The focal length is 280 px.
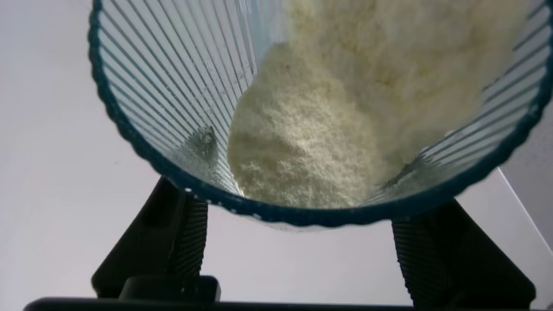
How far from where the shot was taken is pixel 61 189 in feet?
1.461

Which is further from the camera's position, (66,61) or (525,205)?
(525,205)

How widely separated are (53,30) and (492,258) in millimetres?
568

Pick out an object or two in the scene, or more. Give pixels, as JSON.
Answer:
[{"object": "cup", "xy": [164, 95]}]

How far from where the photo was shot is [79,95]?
0.429 m

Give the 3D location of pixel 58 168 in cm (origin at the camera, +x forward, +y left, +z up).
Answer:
(44.1, 34.0, -2.3)

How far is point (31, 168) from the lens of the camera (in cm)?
43.5

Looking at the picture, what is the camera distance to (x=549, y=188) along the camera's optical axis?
0.466 m

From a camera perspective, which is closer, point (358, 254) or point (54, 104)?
point (54, 104)

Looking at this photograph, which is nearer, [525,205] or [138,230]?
[138,230]

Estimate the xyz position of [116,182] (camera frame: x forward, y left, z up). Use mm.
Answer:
(451, 252, -46)

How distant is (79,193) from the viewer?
1.473ft

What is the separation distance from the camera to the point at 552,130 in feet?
1.076

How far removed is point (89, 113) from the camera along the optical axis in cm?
43.4

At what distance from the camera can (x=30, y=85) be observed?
42.5cm

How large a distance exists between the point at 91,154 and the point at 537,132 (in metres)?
0.638

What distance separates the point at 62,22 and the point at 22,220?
12.54 inches

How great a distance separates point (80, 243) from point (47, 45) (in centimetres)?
31.8
